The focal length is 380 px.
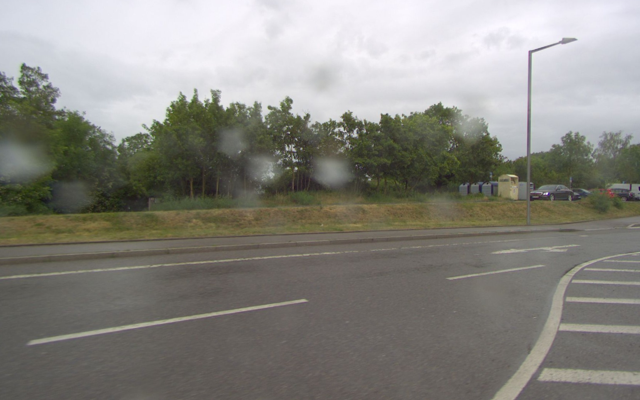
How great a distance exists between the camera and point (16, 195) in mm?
15376

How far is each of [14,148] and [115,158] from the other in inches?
570

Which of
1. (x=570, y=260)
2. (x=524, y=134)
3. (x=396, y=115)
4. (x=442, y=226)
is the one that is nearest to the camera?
(x=570, y=260)

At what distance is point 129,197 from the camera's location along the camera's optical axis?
30.5m

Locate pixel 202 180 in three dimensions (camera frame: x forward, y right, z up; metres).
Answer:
(21.66, -6.75, 1.08)

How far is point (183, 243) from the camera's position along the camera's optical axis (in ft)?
29.3

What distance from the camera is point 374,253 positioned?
877 centimetres

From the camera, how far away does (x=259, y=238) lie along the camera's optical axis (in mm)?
10321

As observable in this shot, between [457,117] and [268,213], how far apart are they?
3481 cm

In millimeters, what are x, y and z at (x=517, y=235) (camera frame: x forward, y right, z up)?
(13286, 6813, -1177)

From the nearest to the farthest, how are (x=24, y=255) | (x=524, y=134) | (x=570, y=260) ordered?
(x=24, y=255), (x=570, y=260), (x=524, y=134)

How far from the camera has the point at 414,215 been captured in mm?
17044

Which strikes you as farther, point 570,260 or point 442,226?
point 442,226

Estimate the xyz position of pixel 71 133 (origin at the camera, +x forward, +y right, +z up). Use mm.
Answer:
(26439, -17602, 4539)

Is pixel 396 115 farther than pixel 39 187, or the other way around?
pixel 396 115

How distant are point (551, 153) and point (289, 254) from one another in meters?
45.1

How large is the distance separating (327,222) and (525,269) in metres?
7.59

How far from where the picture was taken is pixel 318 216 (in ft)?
47.4

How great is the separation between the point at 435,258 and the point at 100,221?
9059 millimetres

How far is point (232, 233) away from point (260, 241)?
4.68ft

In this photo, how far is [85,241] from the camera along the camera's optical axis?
8.82m

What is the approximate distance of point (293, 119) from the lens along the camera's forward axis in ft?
71.5

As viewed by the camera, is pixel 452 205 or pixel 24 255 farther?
pixel 452 205
